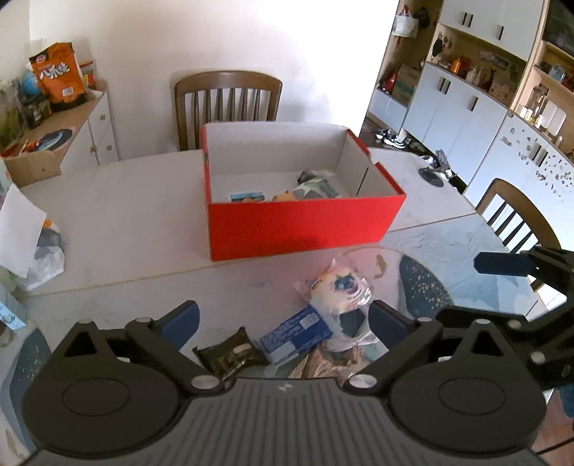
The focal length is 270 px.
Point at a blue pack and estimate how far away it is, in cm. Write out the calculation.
Location: (296, 335)
Edge pixels: (266, 357), (323, 318)
Apparent size = sqrt((323 - 266)**2 + (357 - 318)**2) = 69 px
Actual size ~ 7.6 cm
Distance = focal length * actual size / apparent size = 270 * 7.6 / 69 = 29.7 cm
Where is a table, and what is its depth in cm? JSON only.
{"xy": [126, 222], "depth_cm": 38.5}
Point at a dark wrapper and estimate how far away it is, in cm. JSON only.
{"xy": [231, 353], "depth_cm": 25.5}
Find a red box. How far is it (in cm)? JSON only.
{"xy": [305, 229], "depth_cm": 36.0}
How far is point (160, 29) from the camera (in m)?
0.705
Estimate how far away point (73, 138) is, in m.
0.506
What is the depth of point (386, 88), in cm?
252.2
